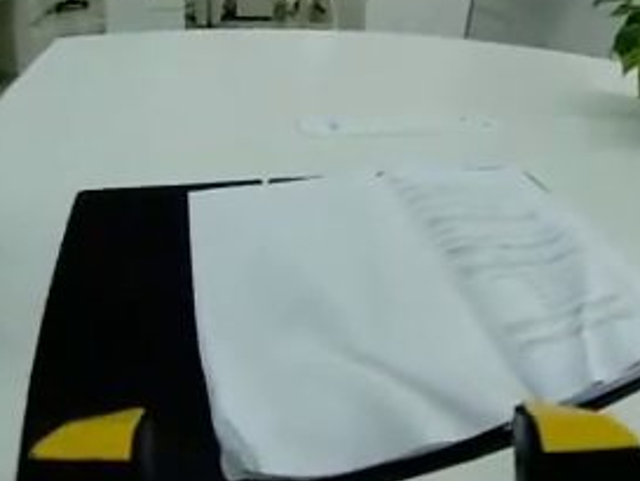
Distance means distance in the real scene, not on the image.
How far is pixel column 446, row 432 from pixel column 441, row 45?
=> About 103.5 centimetres.
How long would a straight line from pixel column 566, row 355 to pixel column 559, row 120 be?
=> About 55.8 centimetres.
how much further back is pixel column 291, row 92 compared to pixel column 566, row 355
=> About 40.3 centimetres.
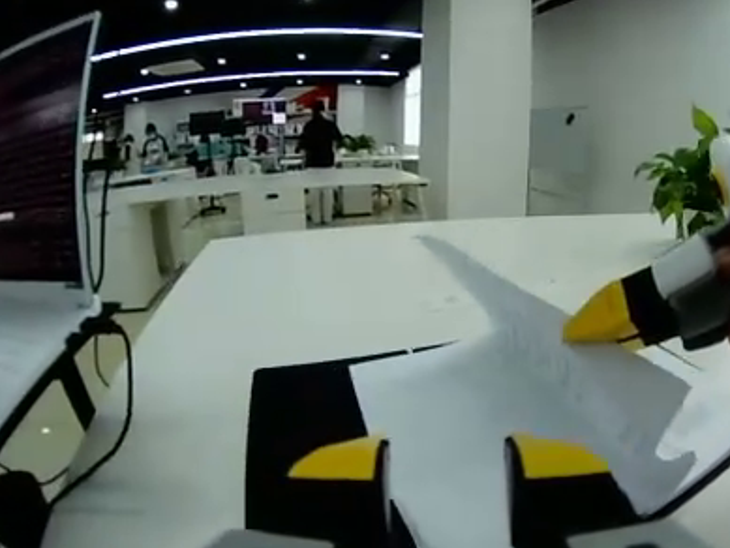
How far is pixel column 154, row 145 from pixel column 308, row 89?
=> About 269.6 centimetres.
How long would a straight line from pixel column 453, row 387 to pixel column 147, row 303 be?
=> About 255.2 centimetres.
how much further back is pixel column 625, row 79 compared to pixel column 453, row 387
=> About 197.1 centimetres.
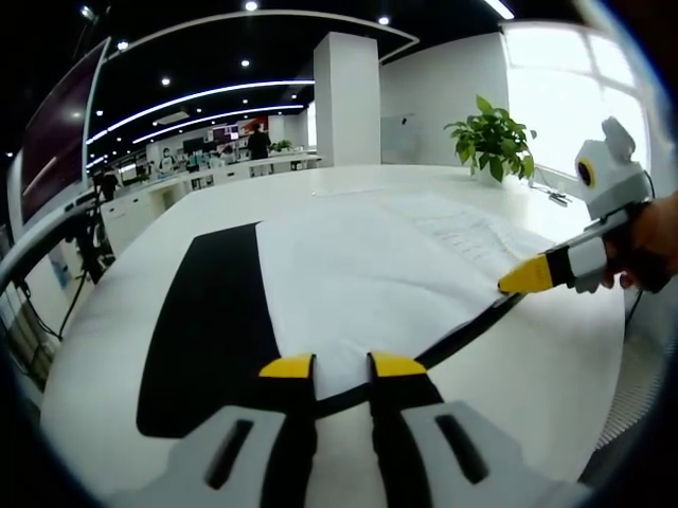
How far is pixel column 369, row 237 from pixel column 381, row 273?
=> About 7.6 centimetres.
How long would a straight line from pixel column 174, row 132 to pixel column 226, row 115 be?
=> About 176.1 centimetres.
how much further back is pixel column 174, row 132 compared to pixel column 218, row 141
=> About 70.2 centimetres.
